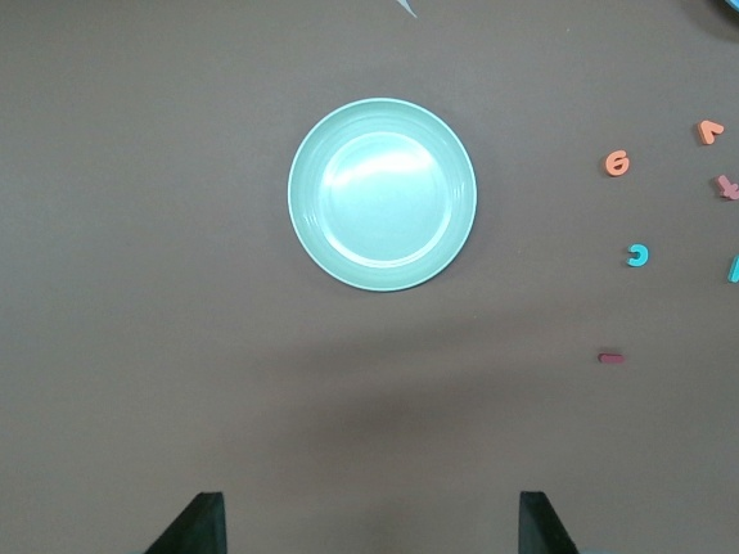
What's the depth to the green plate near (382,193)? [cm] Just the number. 54.0
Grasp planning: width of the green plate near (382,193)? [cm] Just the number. 19.7
